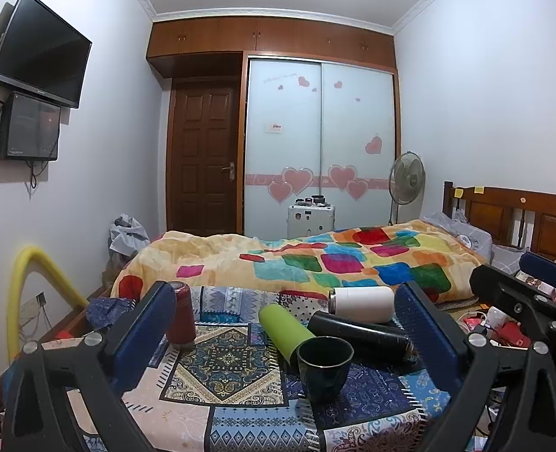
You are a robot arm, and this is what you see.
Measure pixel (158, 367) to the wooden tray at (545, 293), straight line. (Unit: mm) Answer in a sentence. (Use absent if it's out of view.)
absent

From where the camera sits, does pixel (110, 218) lie nearer than pixel (417, 383)?
no

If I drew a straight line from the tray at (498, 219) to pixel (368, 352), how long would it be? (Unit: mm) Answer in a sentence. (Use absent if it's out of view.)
absent

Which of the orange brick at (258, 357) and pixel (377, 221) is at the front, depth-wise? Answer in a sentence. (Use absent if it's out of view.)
absent

Is the cloth at (216, 411) in front of pixel (312, 162), as seen from the camera? (Use absent if it's out of view.)
yes

